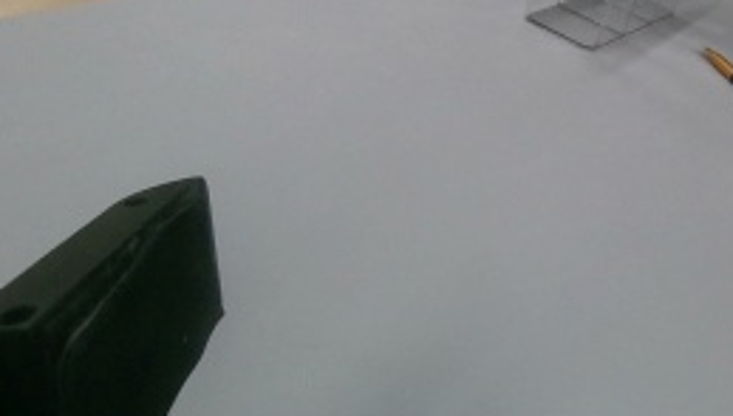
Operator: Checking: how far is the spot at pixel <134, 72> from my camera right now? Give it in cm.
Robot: 32.2 cm.
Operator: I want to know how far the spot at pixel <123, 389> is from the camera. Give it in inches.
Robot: 2.8 in.
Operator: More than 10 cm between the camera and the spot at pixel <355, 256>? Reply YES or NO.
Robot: YES.
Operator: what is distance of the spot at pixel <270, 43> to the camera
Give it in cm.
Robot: 35.6 cm.
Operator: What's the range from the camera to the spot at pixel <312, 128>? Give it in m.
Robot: 0.298 m.
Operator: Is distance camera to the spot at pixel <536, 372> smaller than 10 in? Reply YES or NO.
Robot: YES.
